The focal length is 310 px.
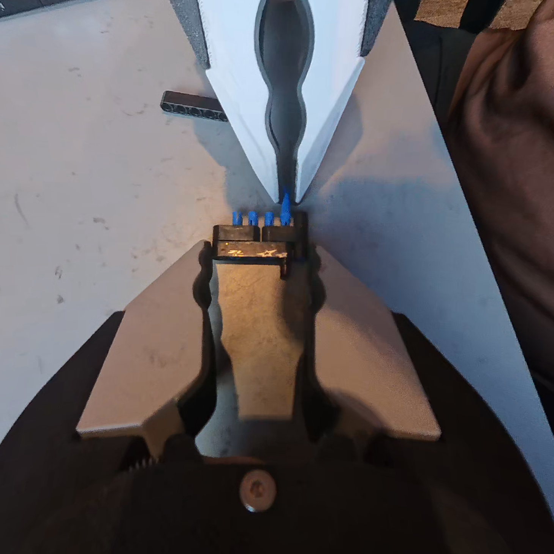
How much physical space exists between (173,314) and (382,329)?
6.1 centimetres

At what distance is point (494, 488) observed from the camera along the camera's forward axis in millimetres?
56

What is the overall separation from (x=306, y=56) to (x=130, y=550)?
0.509 ft

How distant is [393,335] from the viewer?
86 mm

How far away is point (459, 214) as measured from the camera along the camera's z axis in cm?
16.7

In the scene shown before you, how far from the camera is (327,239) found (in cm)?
15.9

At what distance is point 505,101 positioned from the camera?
207 millimetres

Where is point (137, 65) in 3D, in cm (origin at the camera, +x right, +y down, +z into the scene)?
(-8.2, -12.4, 17.5)

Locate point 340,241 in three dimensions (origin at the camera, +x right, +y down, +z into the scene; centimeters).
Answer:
(3.2, -1.9, 15.9)

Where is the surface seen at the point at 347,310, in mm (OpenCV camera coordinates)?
(21, 10, 95)

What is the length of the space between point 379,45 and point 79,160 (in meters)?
0.188

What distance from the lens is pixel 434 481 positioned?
5.6cm

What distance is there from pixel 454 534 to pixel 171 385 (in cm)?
5.7

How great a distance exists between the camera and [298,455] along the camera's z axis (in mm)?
134

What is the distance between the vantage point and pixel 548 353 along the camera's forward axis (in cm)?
21.7

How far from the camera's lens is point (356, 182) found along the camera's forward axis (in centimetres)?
16.8

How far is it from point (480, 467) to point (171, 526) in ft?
0.180
